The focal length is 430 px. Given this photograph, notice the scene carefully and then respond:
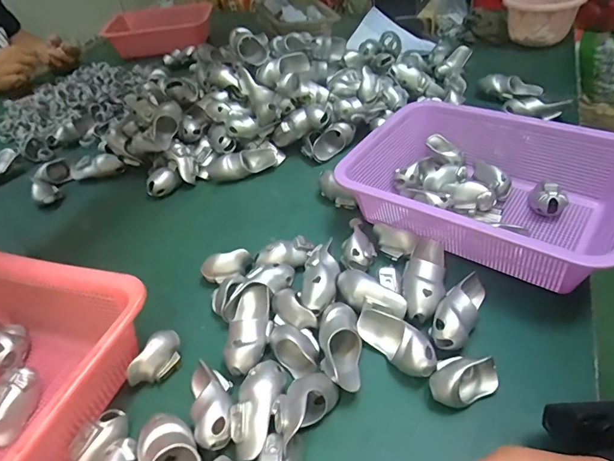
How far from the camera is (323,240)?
1.729ft

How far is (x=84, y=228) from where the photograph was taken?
0.607m

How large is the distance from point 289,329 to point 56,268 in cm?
23.3

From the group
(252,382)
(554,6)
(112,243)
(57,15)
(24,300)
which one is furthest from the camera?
(57,15)

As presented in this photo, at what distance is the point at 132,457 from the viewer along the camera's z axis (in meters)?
0.335

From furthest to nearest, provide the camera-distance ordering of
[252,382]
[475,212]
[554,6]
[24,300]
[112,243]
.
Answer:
[554,6]
[112,243]
[475,212]
[24,300]
[252,382]

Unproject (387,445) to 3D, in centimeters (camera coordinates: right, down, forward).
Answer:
(6.5, 17.1, 33.7)

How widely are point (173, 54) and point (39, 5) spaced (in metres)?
1.388

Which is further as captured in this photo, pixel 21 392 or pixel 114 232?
pixel 114 232

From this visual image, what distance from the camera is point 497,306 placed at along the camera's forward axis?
0.424 metres

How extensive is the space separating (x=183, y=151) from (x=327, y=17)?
565 mm

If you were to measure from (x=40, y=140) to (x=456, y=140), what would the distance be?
2.311 feet

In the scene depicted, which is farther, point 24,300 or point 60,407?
point 24,300

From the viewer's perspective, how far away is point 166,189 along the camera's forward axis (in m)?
0.626

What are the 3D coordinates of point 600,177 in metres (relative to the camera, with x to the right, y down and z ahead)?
(0.344, -0.062, 0.484)

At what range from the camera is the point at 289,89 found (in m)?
0.614

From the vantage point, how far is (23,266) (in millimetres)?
431

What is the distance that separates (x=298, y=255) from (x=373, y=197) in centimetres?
10.6

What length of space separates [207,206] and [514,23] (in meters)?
0.744

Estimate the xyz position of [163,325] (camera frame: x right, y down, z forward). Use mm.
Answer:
(-157, 105, 477)

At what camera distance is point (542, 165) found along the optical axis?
52.1 centimetres

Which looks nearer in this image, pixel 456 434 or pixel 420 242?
pixel 456 434

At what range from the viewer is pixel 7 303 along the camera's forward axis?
46.6cm
